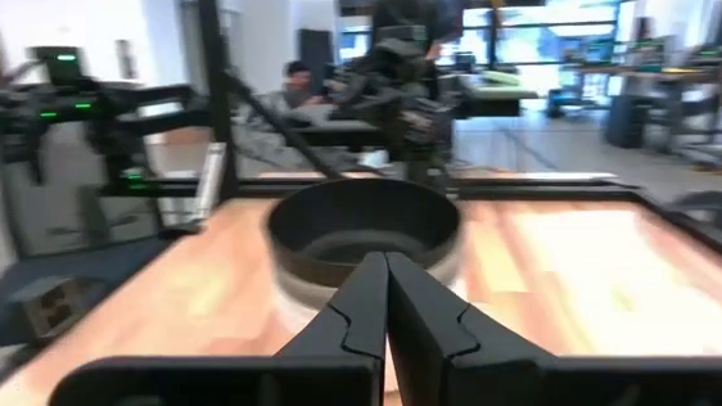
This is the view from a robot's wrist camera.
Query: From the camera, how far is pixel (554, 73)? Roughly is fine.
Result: 457cm
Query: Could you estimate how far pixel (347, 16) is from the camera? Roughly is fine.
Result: 443cm
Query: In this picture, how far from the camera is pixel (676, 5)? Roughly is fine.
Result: 411cm
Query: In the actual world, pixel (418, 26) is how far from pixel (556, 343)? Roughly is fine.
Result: 49cm
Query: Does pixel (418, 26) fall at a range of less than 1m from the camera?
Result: yep
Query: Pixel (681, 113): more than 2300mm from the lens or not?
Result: yep
